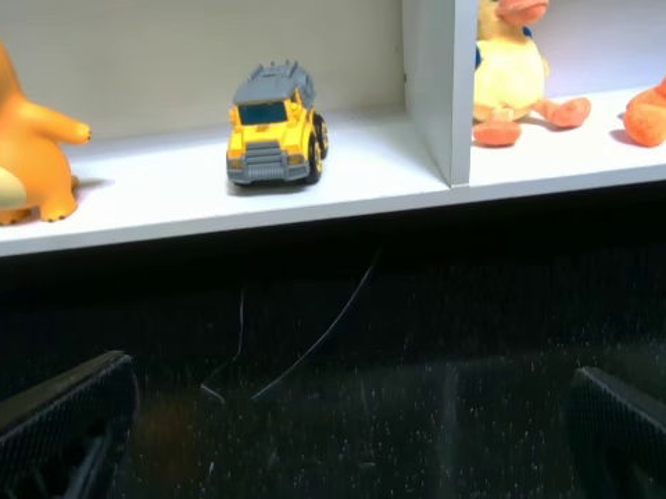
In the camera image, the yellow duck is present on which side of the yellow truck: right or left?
right
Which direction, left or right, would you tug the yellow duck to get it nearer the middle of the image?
left
